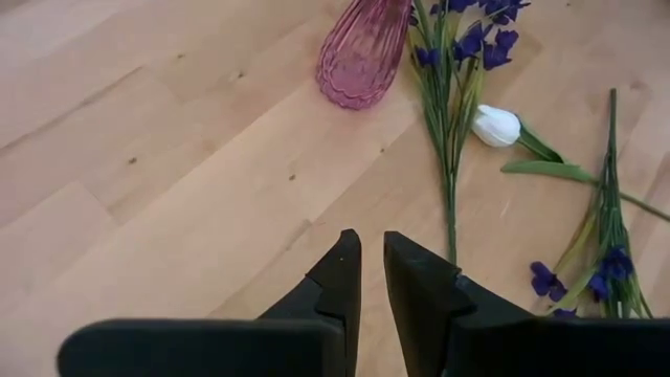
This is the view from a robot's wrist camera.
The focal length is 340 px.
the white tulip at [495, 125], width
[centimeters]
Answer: I'd put it at 4.5 cm.
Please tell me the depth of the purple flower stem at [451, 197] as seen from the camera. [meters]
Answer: 0.295 m from the camera.
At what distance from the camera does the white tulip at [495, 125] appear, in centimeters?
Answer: Estimated at 30.7 cm.
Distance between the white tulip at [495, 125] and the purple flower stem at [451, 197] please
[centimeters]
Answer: Looks like 8.0 cm.
